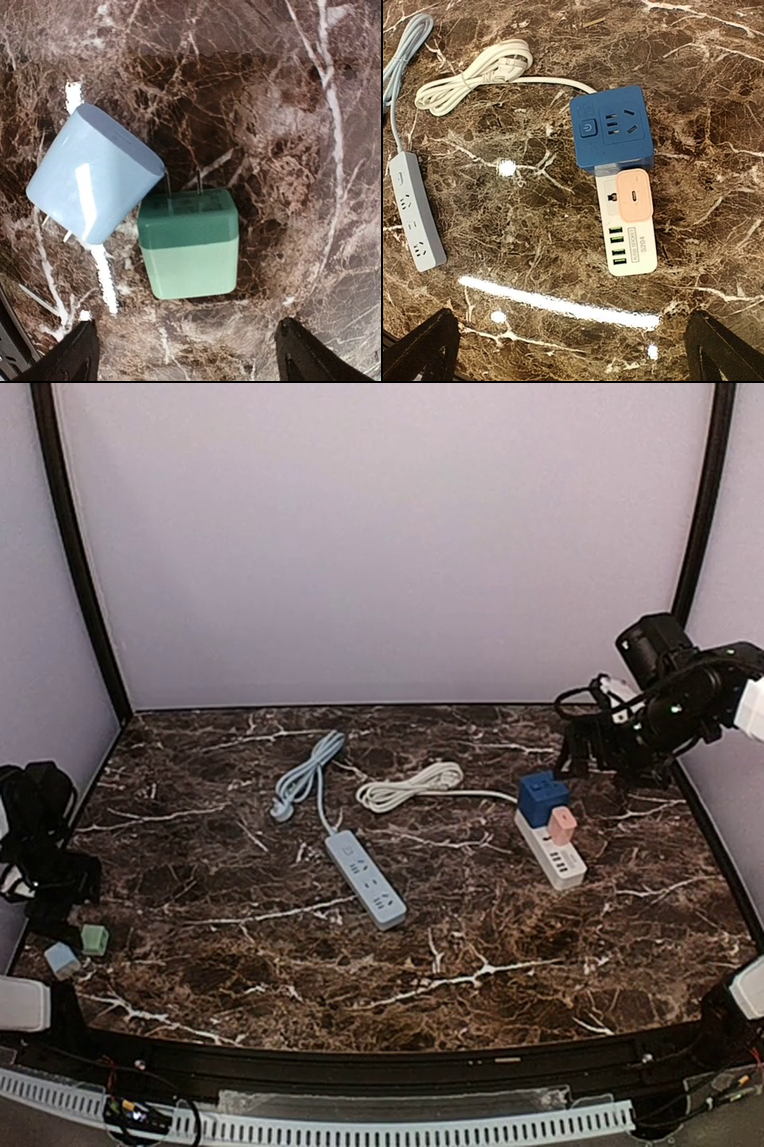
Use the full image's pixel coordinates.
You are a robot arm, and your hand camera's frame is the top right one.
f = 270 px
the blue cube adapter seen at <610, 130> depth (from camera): 20.0 centimeters
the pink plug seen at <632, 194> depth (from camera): 21.2 centimeters
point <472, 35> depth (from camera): 34.6 centimeters
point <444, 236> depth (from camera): 34.8 centimeters
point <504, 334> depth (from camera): 32.2 centimeters
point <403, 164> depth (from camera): 33.9 centimeters
